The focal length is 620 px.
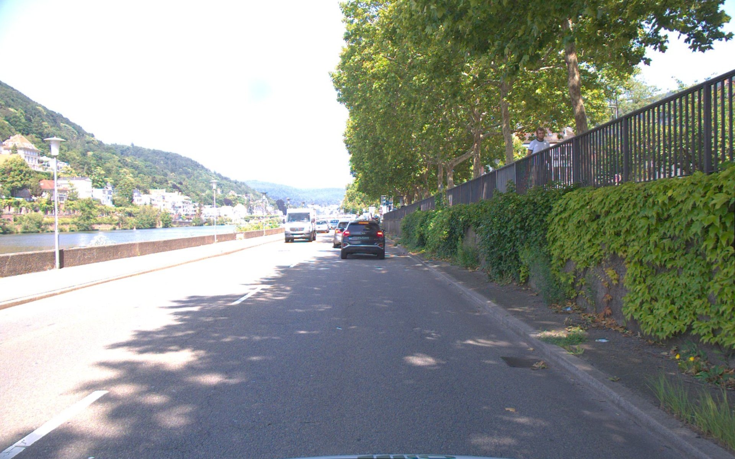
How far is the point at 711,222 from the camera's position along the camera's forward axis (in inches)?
223

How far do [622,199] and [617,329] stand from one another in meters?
1.59

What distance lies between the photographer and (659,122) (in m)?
7.61

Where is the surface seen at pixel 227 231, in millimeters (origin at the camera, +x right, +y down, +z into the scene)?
(-11342, 449, 48022)

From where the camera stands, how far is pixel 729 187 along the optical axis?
220 inches

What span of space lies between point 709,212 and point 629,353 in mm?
1694

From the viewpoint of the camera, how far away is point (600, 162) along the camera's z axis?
31.1 feet

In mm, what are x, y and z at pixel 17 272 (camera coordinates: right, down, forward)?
(-10150, 1283, 17643)

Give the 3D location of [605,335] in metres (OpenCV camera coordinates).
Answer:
(2.90, 1.31, 7.73)

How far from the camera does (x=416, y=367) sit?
21.7 feet

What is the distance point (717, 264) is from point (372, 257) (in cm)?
1958

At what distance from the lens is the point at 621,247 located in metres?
8.10

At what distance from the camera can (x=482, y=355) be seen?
738 centimetres

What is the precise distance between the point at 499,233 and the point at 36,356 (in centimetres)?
899

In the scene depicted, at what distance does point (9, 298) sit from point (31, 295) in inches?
20.3

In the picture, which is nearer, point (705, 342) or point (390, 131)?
point (705, 342)

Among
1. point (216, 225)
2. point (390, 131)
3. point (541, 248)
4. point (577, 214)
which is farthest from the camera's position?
point (216, 225)

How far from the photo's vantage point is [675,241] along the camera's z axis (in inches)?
268

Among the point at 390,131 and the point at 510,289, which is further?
the point at 390,131

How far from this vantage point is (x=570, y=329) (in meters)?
8.01

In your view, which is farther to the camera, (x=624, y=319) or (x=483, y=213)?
(x=483, y=213)

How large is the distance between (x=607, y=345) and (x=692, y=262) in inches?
52.8

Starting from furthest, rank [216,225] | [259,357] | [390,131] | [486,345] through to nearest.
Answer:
[216,225], [390,131], [486,345], [259,357]
